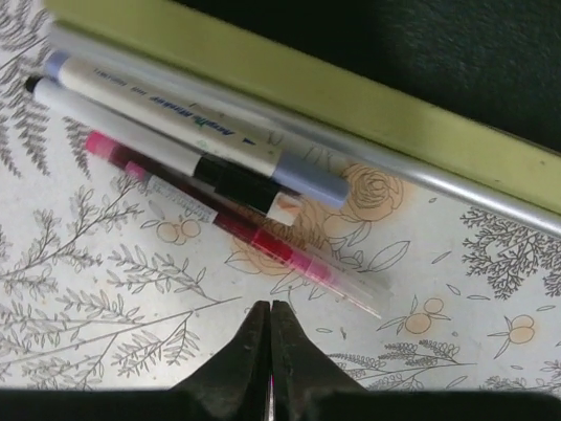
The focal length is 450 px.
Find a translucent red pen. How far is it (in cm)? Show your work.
Position in the image: (357, 290)
Edges: (87, 140), (385, 305)
Span in the image = sqrt((385 - 87)^2 + (305 - 140)^2) = 341 px
Actual span ≈ 14.4 cm
Distance = focal length * actual span / span in the image = 450 * 14.4 / 341 = 19.0 cm
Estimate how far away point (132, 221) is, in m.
0.197
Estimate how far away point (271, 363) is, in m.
0.097
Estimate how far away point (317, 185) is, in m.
0.176
